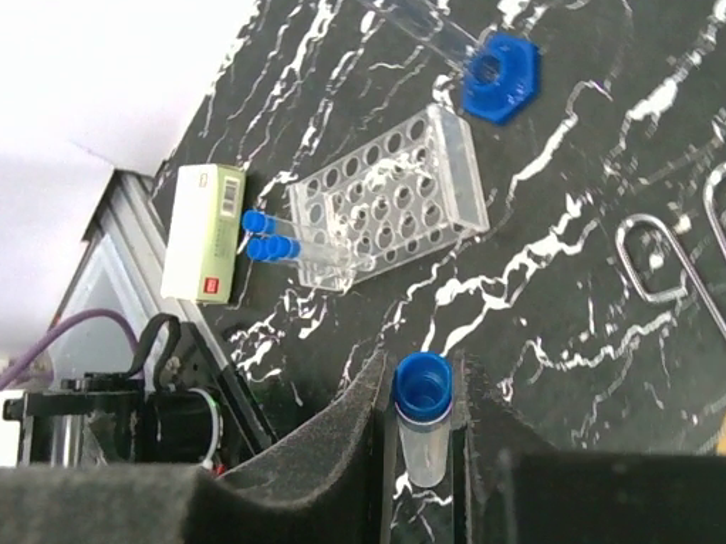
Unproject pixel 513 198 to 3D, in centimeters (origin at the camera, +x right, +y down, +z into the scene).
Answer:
(9.0, -4.4, 35.9)

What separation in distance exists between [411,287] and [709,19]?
229mm

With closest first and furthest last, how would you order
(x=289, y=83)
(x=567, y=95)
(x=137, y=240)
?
(x=567, y=95) → (x=289, y=83) → (x=137, y=240)

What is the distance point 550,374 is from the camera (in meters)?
0.326

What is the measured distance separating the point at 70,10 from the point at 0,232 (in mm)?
245

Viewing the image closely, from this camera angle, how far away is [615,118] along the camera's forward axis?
319 mm

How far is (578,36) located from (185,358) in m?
0.418

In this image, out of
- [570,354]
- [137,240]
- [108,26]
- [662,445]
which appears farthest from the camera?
[137,240]

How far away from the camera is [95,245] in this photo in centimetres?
73.9

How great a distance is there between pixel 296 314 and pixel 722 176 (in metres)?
0.313

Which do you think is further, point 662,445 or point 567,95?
point 567,95

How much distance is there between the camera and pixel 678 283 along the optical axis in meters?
0.284

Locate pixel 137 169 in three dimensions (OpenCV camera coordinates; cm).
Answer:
(-24.1, -11.1, 71.7)

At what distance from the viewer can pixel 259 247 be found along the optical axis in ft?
1.229

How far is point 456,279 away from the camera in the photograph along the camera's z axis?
380 mm

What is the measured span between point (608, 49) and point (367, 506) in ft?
1.053

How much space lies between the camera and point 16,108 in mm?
616

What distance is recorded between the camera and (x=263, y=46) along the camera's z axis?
1.845 feet

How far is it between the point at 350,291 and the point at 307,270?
44 mm

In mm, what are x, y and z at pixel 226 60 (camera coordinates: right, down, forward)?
(-123, -196, 602)

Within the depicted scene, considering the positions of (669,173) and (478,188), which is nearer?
(669,173)

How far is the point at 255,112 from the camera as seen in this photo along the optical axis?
1.824 feet

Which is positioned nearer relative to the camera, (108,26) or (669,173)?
(669,173)
